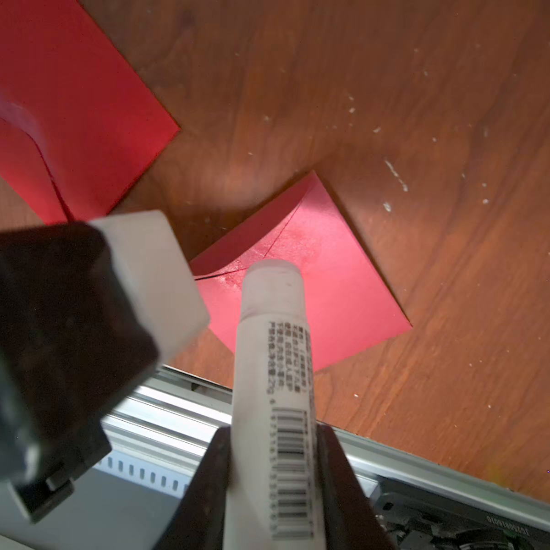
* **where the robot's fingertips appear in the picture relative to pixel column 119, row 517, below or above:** above
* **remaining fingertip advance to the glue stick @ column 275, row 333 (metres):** 0.013
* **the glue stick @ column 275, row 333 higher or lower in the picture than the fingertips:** higher
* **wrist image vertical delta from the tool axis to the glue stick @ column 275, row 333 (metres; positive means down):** -0.030
